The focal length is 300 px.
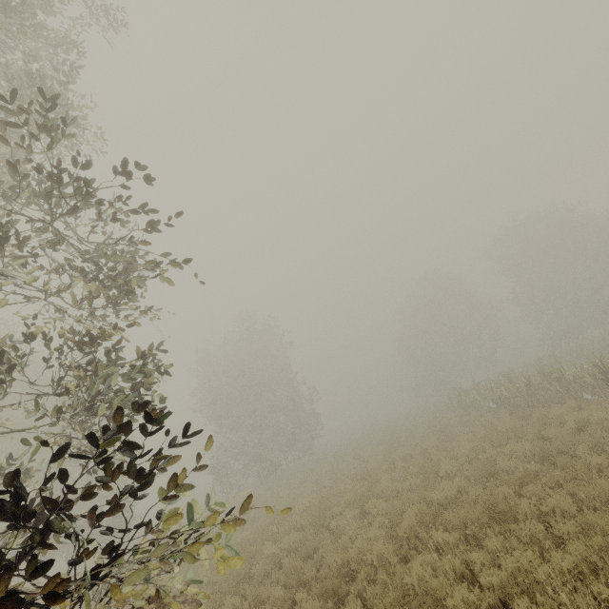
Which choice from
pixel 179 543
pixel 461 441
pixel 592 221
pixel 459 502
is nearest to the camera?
pixel 179 543

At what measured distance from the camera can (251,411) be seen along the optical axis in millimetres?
28438

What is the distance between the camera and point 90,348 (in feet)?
15.7

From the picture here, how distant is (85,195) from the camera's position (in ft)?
13.0

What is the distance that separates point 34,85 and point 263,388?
26058 mm

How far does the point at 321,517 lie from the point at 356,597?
4.67m

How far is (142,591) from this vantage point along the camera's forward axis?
319 cm

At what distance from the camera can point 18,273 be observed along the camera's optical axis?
13.0ft

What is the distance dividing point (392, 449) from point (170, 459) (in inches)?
685

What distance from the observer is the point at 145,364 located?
195 inches

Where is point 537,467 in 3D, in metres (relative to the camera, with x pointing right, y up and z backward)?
(5.94, -4.17, -7.78)

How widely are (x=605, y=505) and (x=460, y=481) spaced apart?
14.8ft

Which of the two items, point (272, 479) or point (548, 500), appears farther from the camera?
point (272, 479)

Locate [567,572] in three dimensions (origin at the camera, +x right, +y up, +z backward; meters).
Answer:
(3.45, -3.52, -4.00)

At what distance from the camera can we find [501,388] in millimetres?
17109

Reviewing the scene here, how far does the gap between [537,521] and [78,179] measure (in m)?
9.22

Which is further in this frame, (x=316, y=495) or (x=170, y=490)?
(x=316, y=495)

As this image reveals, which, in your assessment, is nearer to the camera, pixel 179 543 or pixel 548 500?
pixel 179 543

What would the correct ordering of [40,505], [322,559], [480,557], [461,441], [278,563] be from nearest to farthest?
[40,505], [480,557], [322,559], [278,563], [461,441]
